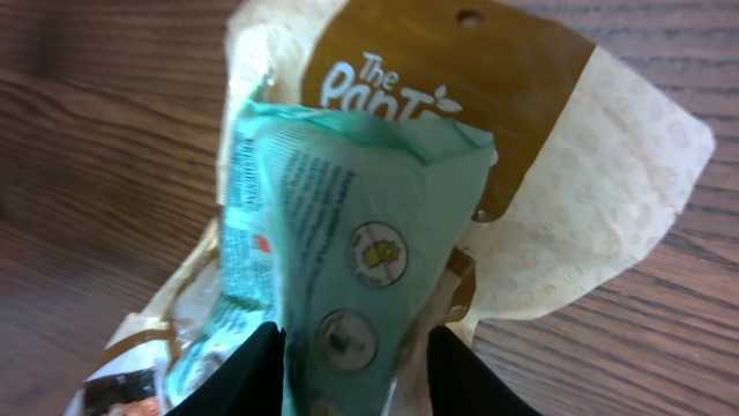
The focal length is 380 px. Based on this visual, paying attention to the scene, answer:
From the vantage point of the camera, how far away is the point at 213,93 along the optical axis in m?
0.15

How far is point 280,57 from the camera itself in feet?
0.38

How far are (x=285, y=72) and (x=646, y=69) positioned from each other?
0.11m

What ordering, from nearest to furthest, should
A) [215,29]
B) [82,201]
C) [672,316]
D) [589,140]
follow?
[589,140] → [672,316] → [215,29] → [82,201]

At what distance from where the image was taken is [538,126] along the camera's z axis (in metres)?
0.10

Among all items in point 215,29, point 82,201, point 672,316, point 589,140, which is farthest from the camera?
point 82,201

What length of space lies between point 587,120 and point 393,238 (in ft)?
0.20

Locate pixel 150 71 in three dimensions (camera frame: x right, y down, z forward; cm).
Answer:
(-9.2, -5.8, 15.9)

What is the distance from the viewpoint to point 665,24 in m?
0.11

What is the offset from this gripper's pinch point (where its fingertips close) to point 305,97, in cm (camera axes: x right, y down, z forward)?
(-1.8, -6.7, 1.6)

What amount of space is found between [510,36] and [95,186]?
0.613 feet

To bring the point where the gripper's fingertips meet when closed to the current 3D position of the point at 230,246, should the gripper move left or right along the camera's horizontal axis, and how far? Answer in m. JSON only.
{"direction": "left", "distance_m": 0.040}

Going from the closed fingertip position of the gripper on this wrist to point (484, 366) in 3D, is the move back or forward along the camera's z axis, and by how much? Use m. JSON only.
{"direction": "back", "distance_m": 0.023}

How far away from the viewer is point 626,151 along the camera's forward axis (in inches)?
3.85

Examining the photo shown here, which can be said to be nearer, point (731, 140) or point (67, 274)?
point (731, 140)

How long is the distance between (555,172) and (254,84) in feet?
0.30

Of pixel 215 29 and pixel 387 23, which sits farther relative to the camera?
pixel 215 29

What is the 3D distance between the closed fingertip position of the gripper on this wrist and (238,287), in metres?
0.04

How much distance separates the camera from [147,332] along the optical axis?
14.9cm

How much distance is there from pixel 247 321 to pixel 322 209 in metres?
0.05

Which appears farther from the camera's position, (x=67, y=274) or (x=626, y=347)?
(x=67, y=274)

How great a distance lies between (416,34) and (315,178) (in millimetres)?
52

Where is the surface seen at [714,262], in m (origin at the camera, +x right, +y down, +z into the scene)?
(0.106, 0.017, 0.113)

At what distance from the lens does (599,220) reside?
0.319ft

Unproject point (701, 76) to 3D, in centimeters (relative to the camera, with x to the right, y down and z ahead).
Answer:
(9.8, -3.8, 10.8)

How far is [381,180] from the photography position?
84 millimetres

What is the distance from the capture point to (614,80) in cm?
10.3
